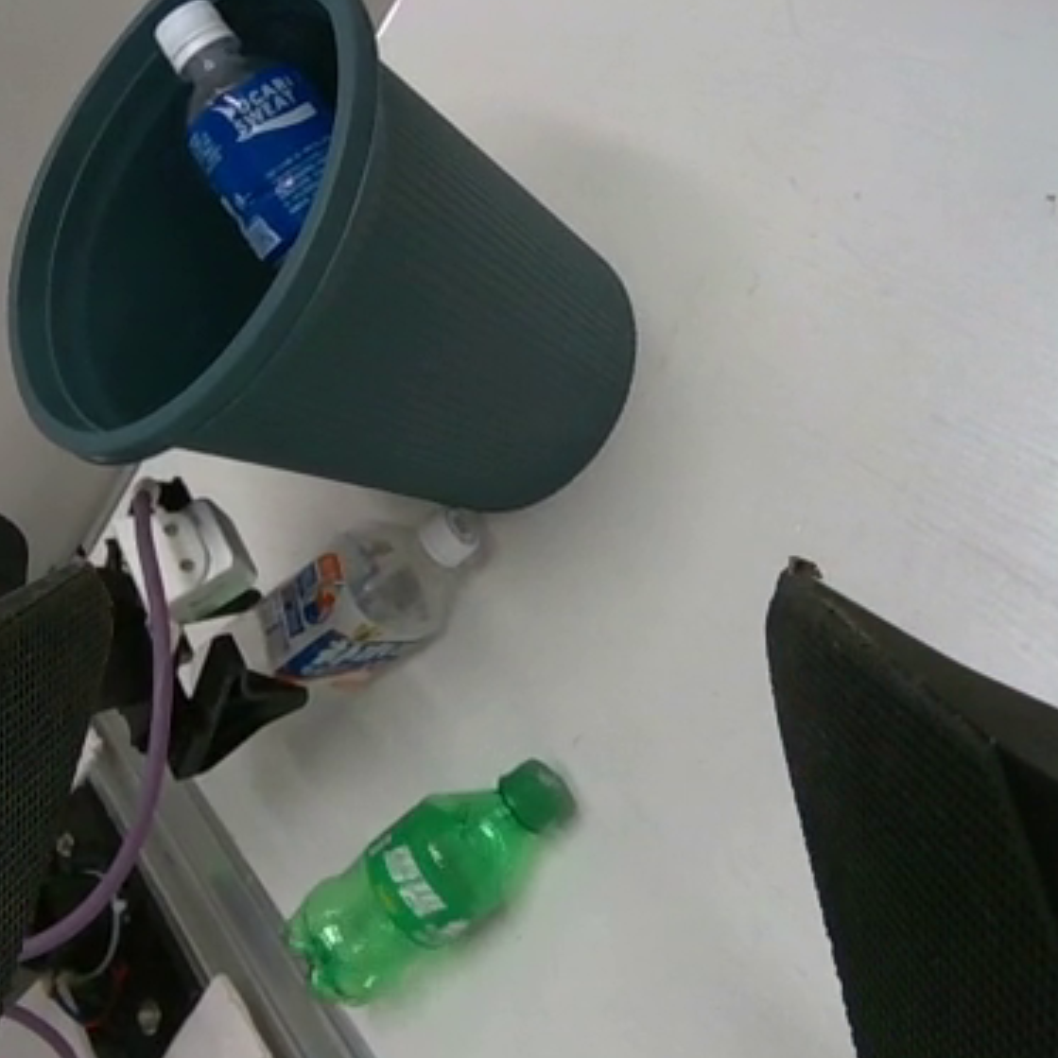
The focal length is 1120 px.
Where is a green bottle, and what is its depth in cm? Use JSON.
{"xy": [446, 866], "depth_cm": 52.6}
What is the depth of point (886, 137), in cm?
53.8
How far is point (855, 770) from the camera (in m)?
0.115
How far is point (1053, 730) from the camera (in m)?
0.091
